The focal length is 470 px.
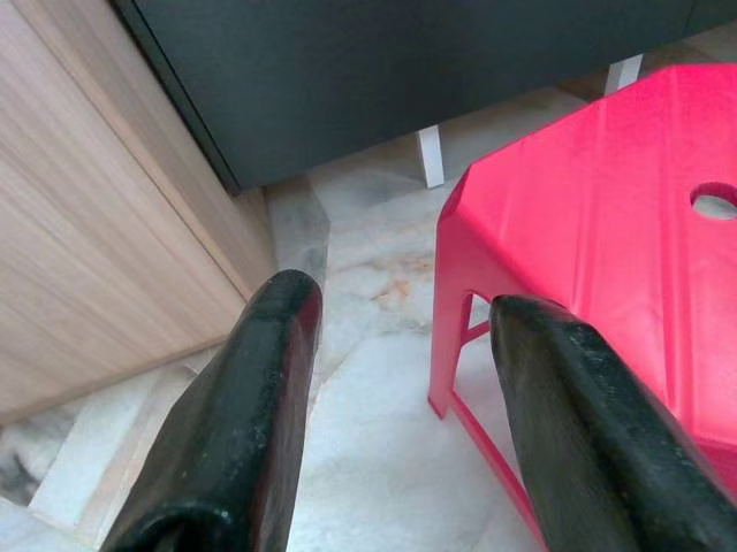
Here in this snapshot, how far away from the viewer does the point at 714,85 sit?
363 millimetres

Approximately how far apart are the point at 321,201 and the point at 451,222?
2.387 feet

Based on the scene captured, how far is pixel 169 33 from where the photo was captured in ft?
1.88

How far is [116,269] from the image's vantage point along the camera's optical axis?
0.61m

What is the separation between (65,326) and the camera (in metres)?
0.66

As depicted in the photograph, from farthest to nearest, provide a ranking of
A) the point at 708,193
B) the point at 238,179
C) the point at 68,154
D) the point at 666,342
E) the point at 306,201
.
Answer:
the point at 306,201
the point at 238,179
the point at 68,154
the point at 708,193
the point at 666,342

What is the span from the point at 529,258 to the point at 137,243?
0.48m

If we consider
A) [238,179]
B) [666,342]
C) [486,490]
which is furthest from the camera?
[238,179]

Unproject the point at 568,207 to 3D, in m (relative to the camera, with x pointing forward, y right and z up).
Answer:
(0.321, 0.137, 0.047)

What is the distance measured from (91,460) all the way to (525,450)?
0.90 metres

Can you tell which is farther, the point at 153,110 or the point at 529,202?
the point at 153,110

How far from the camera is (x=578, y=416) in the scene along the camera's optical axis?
63 mm

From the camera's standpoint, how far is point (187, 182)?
0.59 m

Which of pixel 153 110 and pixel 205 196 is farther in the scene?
pixel 205 196

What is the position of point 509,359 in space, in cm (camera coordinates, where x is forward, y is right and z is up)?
(9.2, 2.7, -1.6)

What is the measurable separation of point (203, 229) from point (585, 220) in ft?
1.50

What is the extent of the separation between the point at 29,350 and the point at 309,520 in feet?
1.55

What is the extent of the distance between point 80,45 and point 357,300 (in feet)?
1.84

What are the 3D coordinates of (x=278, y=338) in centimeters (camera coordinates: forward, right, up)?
(7.0, -1.4, -0.9)

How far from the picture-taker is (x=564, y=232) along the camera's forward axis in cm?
30.9

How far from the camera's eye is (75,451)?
0.80 meters

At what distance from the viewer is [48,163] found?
1.571ft

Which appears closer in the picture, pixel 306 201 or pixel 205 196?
pixel 205 196
